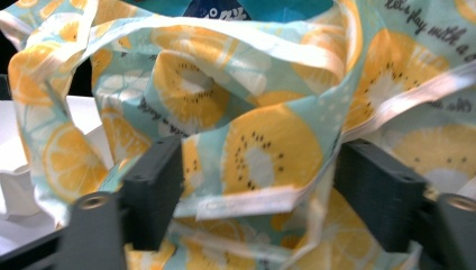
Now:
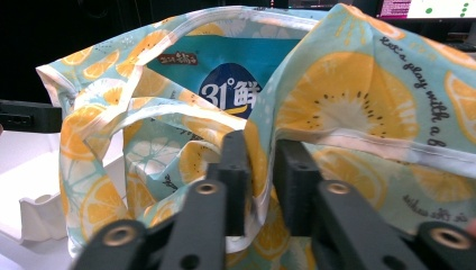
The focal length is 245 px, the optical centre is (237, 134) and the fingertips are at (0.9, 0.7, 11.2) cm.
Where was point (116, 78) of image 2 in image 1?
[70, 11]
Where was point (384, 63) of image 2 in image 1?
out of view
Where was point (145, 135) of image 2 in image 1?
[116, 70]
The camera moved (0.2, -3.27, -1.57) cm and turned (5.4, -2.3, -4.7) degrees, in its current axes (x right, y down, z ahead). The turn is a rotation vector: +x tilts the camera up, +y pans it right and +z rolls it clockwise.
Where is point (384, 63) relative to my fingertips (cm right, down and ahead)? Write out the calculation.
In image 1: out of view, so can't triangulate
Depth ≈ 8.7 cm
Right of the camera = (x − centre x) × depth ÷ focal length = (384 − 237) × 8.7 ÷ 245 = 5.2 cm
Down from the camera = (y − centre y) × depth ÷ focal length = (63 − 134) × 8.7 ÷ 245 = -2.5 cm
Offset = (right, down, depth) − fingertips = (5.2, -2.5, 8.7) − (0.9, 0.7, 11.2) = (4.3, -3.2, -2.5) cm
Would closing now pinch that exact spot? no
